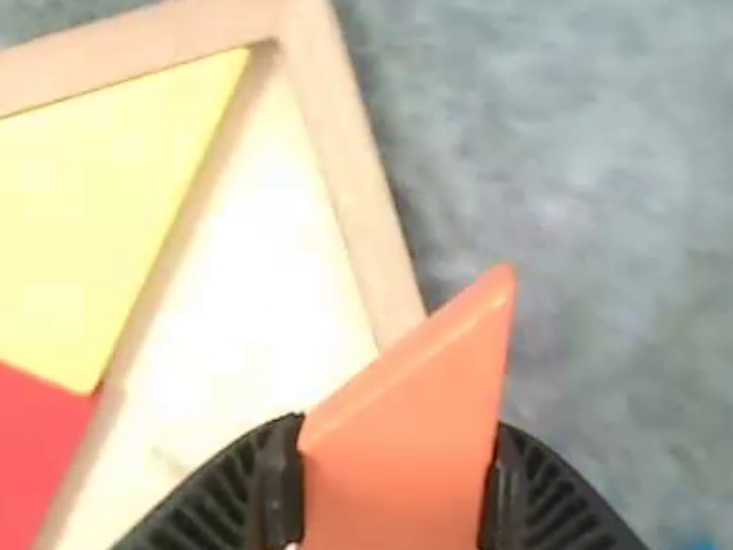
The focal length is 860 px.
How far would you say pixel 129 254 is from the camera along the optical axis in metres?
0.16

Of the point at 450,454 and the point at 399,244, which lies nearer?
the point at 450,454

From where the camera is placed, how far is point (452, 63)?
16.0 centimetres

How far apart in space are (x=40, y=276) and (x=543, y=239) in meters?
0.10

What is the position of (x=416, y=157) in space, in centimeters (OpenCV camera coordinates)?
(1.0, -2.2, 16.5)

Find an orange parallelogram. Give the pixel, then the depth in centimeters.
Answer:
(399, 513), 12.5 centimeters

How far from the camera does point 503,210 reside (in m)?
0.17

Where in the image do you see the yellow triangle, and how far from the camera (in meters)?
[59,222], 0.157 meters

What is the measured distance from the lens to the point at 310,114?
6.12 inches

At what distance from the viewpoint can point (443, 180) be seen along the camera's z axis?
0.547 feet

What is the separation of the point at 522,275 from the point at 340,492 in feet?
0.23

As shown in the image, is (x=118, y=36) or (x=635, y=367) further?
(x=635, y=367)

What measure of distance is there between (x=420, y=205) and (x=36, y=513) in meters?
0.10

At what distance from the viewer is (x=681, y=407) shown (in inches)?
7.42

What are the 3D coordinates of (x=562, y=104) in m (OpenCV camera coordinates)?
(0.038, -0.033, 0.164)

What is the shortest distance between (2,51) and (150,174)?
1.19 inches

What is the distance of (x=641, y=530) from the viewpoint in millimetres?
199

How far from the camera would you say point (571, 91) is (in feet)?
0.54
